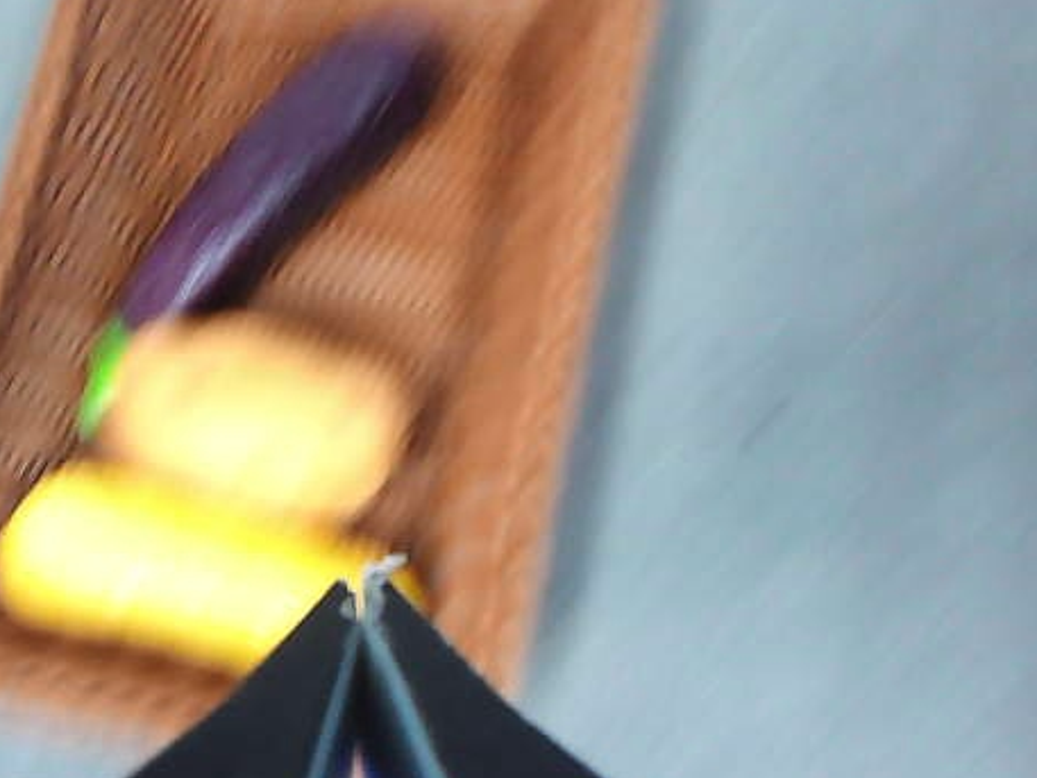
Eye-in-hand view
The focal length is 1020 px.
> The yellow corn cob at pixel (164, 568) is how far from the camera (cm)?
30.9
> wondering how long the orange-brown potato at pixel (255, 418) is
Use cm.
9.0
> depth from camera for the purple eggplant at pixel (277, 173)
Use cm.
33.9
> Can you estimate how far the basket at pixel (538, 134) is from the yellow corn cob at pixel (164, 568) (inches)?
7.9
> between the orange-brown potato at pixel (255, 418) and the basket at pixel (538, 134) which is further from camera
basket
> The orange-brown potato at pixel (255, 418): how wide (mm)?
54
